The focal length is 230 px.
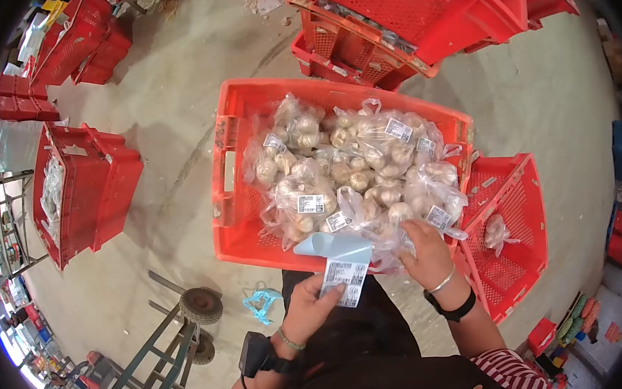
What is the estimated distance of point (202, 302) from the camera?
1.017m

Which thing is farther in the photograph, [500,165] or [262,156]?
[500,165]

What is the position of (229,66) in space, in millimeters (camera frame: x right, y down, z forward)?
(-414, -642, 951)

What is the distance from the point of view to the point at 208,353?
3.438 feet

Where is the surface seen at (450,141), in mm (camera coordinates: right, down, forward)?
(368, -140, 502)

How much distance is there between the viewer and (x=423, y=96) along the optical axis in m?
0.982

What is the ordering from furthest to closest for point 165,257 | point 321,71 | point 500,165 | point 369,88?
point 165,257
point 321,71
point 500,165
point 369,88

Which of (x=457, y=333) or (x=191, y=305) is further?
(x=191, y=305)

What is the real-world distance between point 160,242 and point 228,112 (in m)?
1.021

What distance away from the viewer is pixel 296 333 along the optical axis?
0.900 feet

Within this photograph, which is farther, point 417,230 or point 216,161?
point 216,161

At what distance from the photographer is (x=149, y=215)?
1010mm

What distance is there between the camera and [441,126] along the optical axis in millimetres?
528

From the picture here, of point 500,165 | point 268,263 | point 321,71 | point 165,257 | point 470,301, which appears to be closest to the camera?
point 470,301

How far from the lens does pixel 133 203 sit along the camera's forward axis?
98.6 centimetres

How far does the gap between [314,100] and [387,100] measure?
7.43 inches

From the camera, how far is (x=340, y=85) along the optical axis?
0.435 meters

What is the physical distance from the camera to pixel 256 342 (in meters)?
0.252

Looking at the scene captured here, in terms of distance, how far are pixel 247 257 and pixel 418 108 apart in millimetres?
543

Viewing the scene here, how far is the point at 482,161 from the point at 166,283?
70.94 inches

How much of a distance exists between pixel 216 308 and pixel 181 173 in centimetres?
73.5

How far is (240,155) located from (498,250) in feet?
3.543

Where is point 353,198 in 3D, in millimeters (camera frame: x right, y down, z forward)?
(90, 8, 471)
